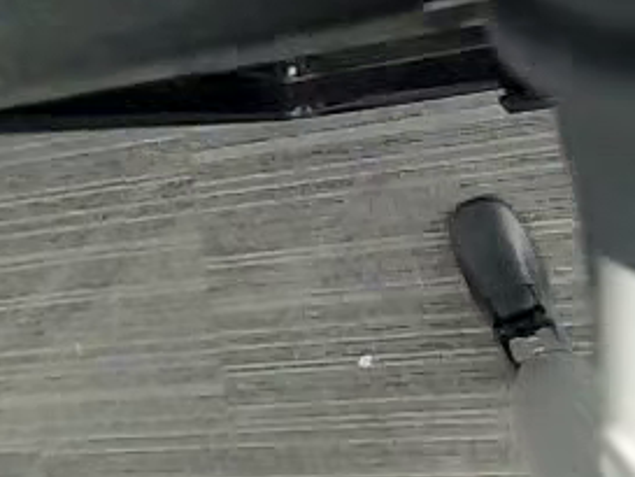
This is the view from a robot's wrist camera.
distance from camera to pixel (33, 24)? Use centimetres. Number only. 8.1
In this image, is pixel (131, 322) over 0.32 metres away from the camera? Yep
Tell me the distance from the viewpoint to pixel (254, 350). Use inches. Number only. 28.4
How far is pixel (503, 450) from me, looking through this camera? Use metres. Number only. 0.668
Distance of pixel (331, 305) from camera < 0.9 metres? Yep
